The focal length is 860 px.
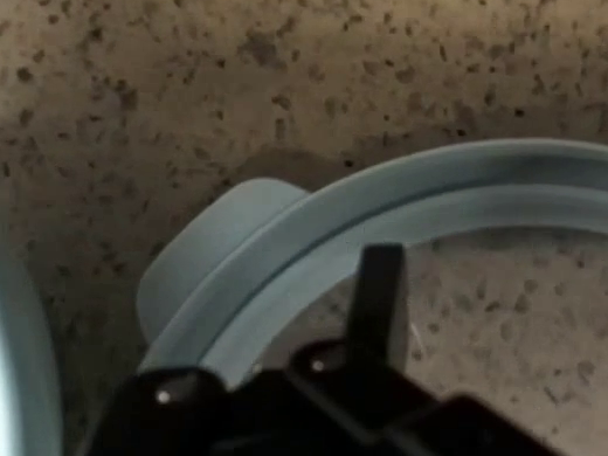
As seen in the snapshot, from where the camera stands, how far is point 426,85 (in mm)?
196

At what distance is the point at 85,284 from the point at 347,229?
64 mm

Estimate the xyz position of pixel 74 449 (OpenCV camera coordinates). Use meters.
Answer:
(-0.050, 0.049, 0.209)

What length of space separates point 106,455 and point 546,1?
0.140m

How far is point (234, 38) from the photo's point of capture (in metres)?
0.208

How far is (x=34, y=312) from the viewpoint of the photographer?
16.6cm

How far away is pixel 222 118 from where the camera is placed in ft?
0.679

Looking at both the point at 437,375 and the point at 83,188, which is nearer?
the point at 437,375

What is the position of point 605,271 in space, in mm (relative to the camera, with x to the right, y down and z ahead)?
(66, 10, 182)

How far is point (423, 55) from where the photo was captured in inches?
7.74

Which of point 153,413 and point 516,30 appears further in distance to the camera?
point 516,30

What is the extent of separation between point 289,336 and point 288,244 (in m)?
0.021

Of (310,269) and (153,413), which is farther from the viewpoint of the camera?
(310,269)

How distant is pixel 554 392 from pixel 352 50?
91mm

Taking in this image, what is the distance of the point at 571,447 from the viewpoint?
18.1cm

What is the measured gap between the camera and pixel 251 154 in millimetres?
204

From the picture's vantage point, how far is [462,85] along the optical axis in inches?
7.62

